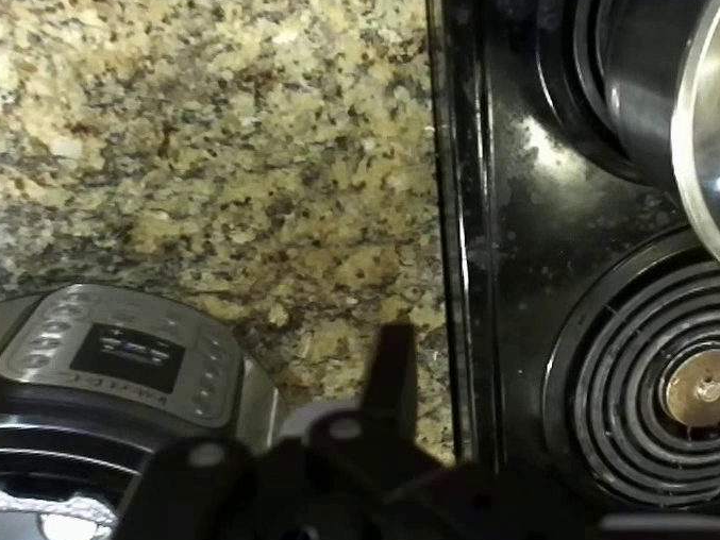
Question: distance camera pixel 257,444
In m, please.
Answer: about 0.408 meters

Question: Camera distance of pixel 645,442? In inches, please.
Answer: about 20.3 inches

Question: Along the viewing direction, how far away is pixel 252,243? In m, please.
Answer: about 0.507 meters

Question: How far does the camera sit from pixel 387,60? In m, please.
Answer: about 0.469 meters

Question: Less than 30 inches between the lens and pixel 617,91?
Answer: yep

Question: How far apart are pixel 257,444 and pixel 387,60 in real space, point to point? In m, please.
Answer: about 0.232 meters

